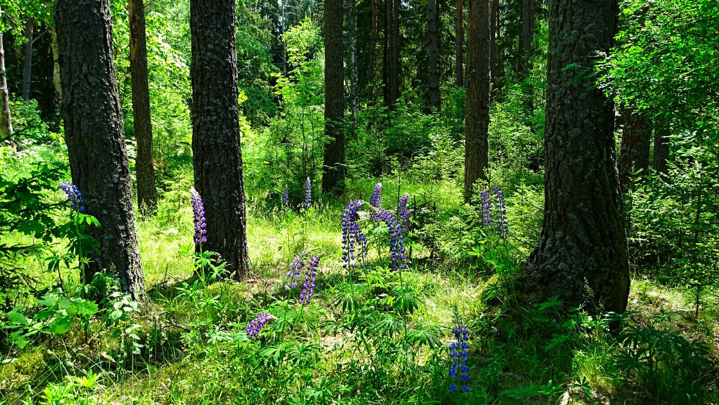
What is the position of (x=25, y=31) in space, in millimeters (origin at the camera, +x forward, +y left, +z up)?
(18531, 15001, 7682)

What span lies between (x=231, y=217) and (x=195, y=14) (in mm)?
2315

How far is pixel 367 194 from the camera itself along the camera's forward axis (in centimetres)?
971

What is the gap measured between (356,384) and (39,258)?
9.91 feet

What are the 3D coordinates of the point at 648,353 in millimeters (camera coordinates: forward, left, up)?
(3217, -2254, -1175)

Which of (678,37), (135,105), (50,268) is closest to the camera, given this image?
(678,37)

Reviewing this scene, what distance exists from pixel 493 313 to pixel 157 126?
443 inches

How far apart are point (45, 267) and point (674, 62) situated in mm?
6574

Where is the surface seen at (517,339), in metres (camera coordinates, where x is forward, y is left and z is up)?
(3.57, -1.36, -1.18)

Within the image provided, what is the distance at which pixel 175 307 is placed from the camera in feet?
13.6

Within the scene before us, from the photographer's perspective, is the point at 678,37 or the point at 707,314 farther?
the point at 707,314

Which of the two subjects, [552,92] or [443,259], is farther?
[443,259]

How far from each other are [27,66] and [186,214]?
19.2 m

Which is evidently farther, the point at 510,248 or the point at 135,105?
the point at 135,105

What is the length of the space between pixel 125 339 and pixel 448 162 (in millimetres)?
9048

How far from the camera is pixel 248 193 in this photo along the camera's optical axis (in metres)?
9.80

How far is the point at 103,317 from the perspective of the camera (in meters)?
3.52

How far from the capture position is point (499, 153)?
11.4 m

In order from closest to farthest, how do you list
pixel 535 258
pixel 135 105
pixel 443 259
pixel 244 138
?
pixel 535 258 < pixel 443 259 < pixel 135 105 < pixel 244 138

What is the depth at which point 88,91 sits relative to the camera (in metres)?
3.65

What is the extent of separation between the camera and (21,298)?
13.0ft

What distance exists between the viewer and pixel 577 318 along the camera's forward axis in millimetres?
3426

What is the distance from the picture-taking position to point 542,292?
147 inches
